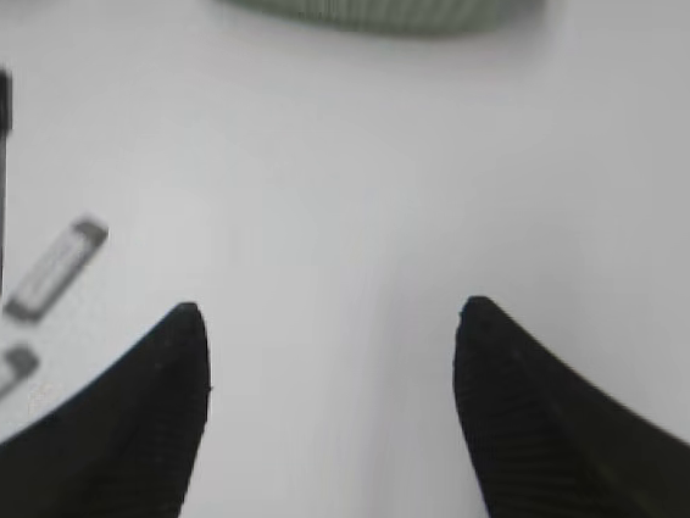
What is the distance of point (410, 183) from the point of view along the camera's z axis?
0.323m

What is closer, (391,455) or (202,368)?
(202,368)

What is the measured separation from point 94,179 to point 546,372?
27.9 centimetres

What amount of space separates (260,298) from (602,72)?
0.759 ft

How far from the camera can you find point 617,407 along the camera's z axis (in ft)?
0.274

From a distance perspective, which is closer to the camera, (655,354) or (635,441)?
(635,441)

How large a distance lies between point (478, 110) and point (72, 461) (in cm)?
30.2

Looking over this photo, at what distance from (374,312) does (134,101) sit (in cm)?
17.1

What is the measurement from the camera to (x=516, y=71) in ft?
1.104

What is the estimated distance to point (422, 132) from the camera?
12.90 inches

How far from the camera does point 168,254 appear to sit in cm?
30.9

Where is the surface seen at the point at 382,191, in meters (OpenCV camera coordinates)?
(0.020, -0.036, 0.321)

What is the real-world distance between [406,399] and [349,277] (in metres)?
0.068

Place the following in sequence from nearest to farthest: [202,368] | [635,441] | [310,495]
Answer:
[635,441]
[202,368]
[310,495]

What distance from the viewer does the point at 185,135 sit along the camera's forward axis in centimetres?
31.8

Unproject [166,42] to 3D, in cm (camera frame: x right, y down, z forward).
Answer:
(-9.9, -12.0, 32.5)

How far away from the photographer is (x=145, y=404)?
8.5 centimetres

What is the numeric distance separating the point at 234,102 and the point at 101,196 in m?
0.086

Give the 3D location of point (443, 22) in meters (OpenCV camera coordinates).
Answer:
(0.052, -0.126, 0.313)

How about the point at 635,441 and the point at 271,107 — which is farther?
the point at 271,107

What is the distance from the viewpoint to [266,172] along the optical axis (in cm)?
31.8

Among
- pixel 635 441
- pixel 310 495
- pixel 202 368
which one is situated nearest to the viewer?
pixel 635 441

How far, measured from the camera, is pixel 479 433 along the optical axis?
109mm
